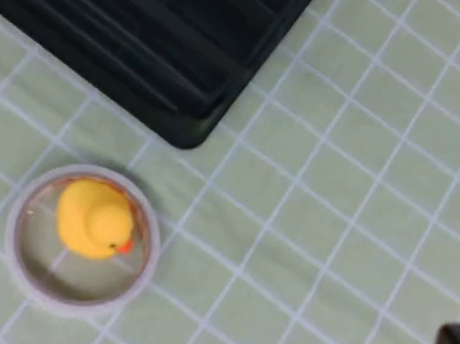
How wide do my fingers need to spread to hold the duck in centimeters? 4.8 cm
